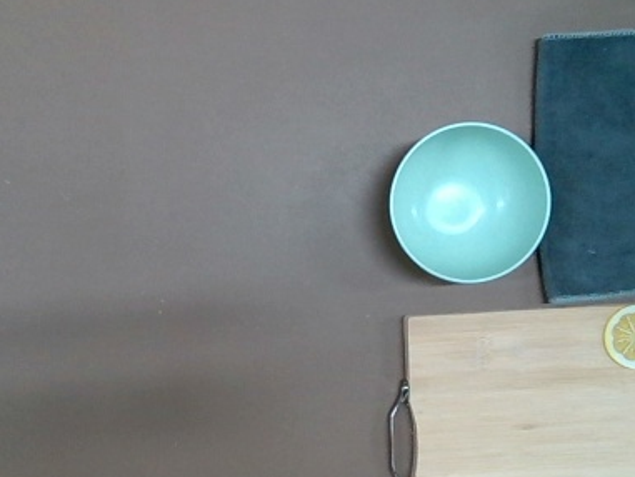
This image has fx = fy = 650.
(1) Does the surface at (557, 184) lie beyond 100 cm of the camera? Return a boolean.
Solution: false
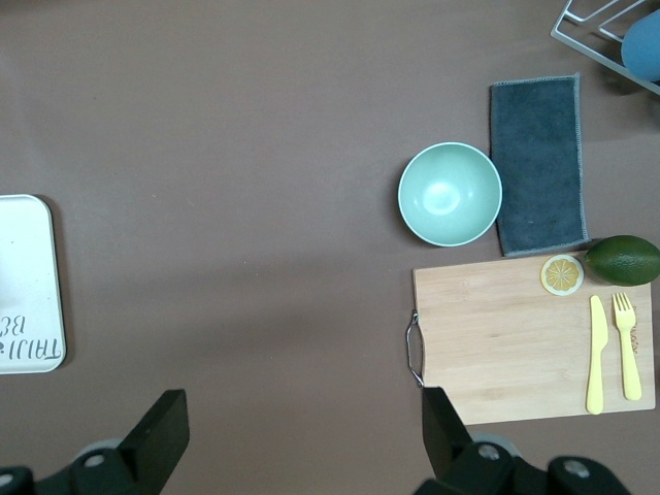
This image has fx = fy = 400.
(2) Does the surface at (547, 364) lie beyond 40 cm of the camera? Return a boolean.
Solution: true
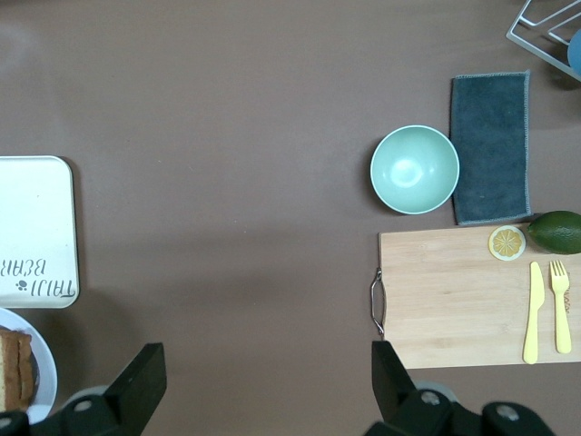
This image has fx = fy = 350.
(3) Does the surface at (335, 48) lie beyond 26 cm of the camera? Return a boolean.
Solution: true
